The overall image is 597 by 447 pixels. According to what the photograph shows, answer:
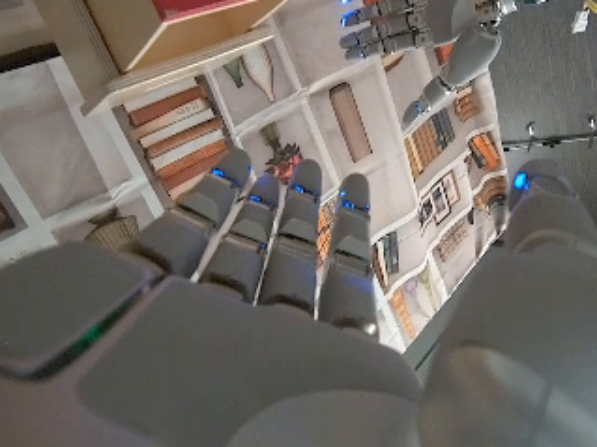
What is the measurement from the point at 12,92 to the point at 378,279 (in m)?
0.755

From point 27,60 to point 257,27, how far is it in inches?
15.82

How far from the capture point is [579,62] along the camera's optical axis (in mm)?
1776

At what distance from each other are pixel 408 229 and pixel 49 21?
846 mm

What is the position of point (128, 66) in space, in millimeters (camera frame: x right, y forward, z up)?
(-116, 302, 102)

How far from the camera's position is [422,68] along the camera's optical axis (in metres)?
1.019

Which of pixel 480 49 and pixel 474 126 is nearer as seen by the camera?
pixel 480 49

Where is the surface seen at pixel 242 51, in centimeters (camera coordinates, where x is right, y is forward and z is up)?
(-4.7, 36.9, 14.1)

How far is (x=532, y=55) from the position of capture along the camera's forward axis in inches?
76.15

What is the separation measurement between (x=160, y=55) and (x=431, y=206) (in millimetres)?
899

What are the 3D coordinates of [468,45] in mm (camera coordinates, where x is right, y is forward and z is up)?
(183, 418, 176)

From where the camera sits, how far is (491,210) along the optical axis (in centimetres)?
126.5

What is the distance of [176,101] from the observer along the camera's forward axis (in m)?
0.696

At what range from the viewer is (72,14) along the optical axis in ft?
1.012

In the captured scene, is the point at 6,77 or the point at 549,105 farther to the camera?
the point at 549,105

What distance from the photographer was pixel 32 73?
0.591m

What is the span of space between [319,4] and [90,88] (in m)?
0.600

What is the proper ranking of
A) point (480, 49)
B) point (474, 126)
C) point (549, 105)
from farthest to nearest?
point (549, 105) → point (474, 126) → point (480, 49)

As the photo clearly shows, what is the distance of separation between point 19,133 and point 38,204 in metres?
0.091

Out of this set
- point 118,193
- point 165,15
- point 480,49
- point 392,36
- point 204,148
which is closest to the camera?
point 165,15

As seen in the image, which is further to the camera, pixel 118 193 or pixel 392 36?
pixel 118 193

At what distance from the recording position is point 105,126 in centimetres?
64.6

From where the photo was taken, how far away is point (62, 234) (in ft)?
2.107
